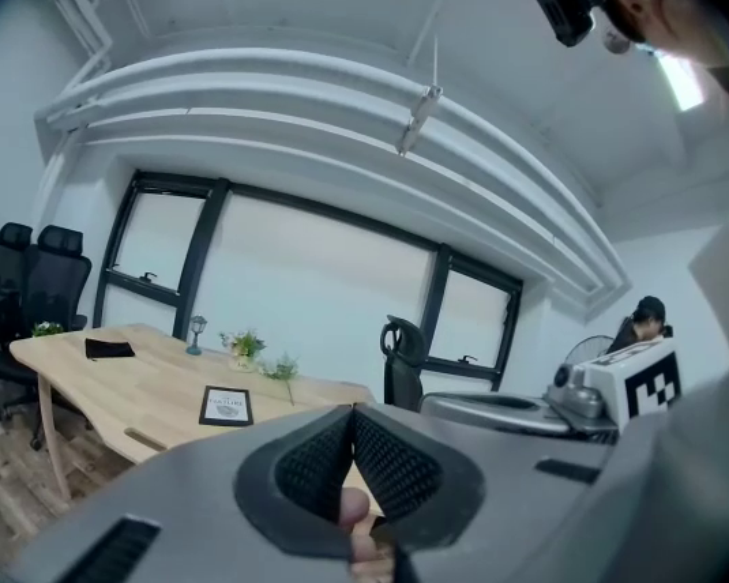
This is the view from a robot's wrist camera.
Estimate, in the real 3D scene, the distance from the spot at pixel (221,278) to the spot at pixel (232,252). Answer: 19.0 centimetres
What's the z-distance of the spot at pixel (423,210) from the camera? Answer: 115.4 centimetres
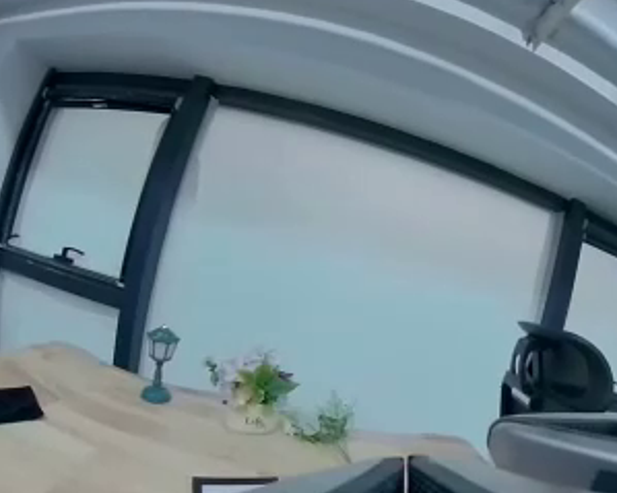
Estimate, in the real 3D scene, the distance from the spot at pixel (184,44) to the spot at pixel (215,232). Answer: 68.1 centimetres
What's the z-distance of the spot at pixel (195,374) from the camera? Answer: 117.1 centimetres
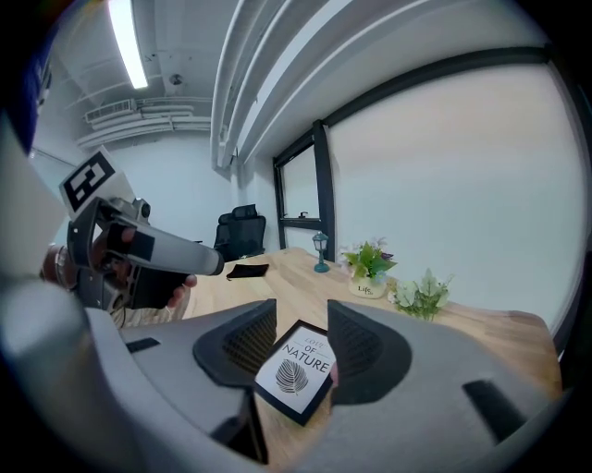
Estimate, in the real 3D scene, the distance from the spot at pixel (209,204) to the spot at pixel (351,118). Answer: 236.4 centimetres
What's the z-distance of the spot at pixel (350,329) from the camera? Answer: 7.5 centimetres
